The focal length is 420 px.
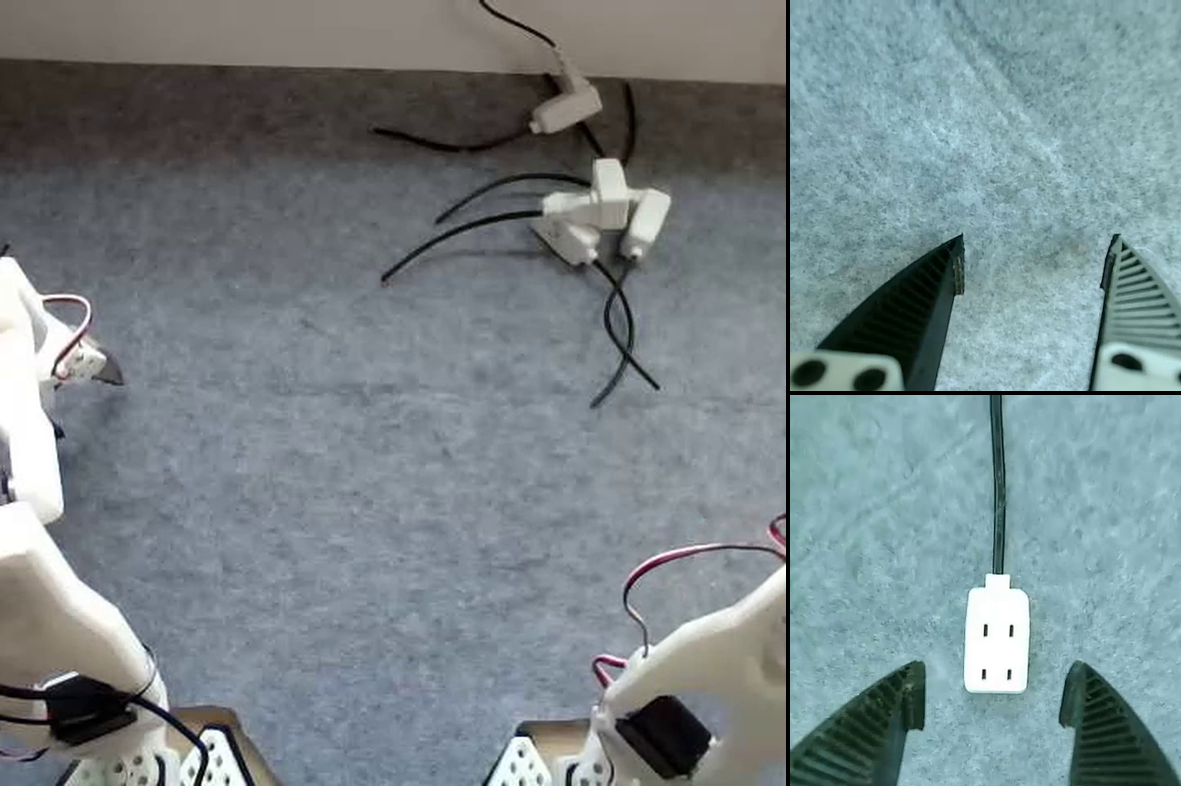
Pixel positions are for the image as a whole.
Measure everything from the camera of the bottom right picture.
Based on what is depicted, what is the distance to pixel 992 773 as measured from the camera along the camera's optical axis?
0.758 feet

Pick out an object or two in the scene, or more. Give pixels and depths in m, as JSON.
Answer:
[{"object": "white outlet socket", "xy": [998, 641], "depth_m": 0.195}]

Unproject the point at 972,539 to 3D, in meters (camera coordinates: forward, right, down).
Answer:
(0.211, -0.007, -0.025)

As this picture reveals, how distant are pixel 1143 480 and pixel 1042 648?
0.096 metres

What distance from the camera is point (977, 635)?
0.194 meters

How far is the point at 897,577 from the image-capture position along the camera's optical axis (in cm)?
21.0

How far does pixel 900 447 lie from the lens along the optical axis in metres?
0.203

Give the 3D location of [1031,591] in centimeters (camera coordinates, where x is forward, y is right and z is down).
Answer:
(21.7, 2.4, 0.1)

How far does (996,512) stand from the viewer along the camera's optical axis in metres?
0.208

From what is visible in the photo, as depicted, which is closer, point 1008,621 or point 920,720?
point 920,720

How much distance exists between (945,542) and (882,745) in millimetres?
131

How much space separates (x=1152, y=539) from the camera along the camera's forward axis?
21.7cm

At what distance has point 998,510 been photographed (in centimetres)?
20.8

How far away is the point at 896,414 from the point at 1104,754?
0.175m

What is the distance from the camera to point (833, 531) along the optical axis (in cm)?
20.5

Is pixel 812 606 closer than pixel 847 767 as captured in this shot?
No

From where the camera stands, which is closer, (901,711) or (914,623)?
(901,711)

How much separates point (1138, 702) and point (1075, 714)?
0.446ft
